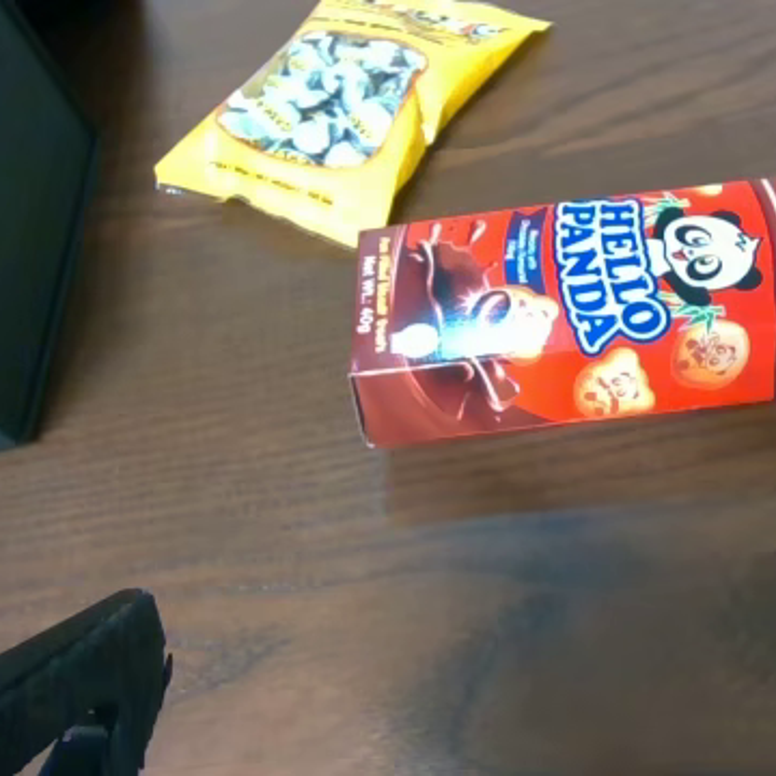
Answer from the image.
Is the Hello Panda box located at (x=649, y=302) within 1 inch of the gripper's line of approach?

no

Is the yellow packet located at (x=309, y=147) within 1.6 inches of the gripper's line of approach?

no

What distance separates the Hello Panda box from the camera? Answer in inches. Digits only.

7.5

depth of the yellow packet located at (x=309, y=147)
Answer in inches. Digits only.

11.0

